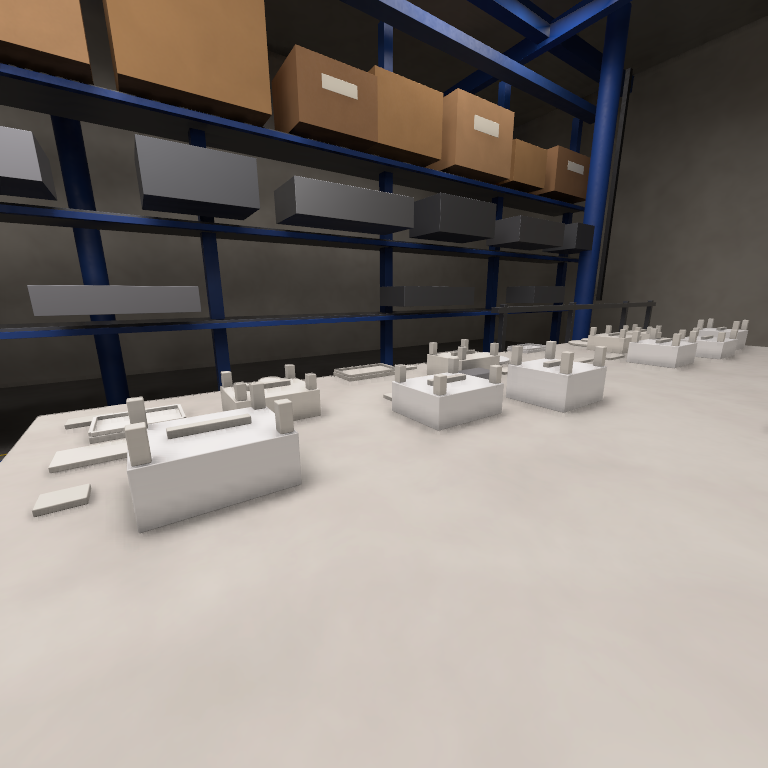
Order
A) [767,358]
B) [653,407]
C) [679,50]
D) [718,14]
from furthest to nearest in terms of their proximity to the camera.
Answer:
[679,50]
[718,14]
[767,358]
[653,407]

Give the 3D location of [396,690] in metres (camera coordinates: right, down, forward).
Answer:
(0.010, 0.236, 0.277)

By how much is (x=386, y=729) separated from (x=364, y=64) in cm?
752.8

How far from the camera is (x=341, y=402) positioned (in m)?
1.03

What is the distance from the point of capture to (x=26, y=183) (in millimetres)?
1829

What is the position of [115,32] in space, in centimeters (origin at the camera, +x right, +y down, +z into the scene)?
(-153.2, -200.5, 205.2)

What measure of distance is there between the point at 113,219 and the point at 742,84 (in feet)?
25.62

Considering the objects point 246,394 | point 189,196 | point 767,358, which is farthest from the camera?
point 189,196

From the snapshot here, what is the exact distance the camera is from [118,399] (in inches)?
129.77

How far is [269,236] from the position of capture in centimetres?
299.1

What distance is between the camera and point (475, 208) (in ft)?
11.29

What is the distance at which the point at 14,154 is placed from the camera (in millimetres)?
1730

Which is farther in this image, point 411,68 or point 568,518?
point 411,68

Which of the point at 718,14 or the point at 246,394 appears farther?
the point at 718,14

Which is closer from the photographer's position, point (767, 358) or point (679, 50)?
point (767, 358)

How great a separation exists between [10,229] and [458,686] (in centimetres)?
625.2

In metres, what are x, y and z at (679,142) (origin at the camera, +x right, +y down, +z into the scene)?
(4.589, -3.751, 5.586)

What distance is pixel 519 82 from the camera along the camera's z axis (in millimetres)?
4048

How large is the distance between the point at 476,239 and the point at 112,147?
4720 millimetres

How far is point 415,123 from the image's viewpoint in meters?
3.22

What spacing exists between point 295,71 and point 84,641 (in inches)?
134.59

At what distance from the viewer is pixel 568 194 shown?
4666mm

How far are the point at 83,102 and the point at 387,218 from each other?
6.784 ft
